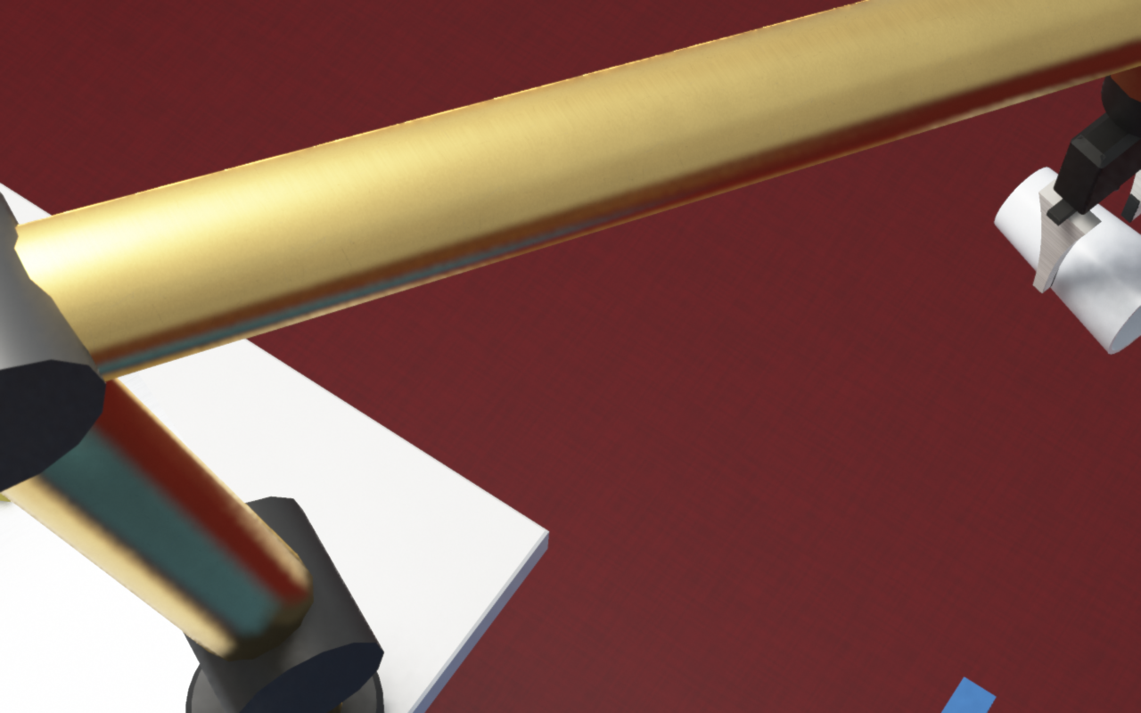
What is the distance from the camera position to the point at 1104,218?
1.448 meters

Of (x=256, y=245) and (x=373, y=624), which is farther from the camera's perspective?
(x=373, y=624)

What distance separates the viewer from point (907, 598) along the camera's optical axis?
7.718 ft

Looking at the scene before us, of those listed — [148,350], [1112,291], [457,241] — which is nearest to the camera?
[148,350]

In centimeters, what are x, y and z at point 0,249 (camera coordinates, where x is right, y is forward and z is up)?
(-20.6, 87.6, 3.9)

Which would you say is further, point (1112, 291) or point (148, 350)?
point (1112, 291)

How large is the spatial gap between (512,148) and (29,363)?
23.0 centimetres

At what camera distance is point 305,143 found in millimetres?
2574

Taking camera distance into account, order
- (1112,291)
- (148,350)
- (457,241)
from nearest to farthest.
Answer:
(148,350) → (457,241) → (1112,291)

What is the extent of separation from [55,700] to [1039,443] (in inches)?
50.90

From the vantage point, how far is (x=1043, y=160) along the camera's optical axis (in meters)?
2.604

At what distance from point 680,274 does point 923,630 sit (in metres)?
0.452

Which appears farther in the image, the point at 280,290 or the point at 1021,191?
the point at 1021,191

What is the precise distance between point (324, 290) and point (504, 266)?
1.568 meters

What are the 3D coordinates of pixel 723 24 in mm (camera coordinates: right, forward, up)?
(168, 2672, 366)

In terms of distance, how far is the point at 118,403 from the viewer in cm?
97.4

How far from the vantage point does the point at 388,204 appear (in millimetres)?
951

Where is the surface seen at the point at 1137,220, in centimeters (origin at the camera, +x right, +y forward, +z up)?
(60.2, 257.3, 14.4)

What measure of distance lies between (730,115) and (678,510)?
137.6 cm

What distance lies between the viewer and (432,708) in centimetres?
227.8

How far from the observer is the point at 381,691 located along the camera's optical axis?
138.6 centimetres

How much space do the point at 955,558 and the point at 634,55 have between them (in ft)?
2.187

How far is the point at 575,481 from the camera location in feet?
7.864
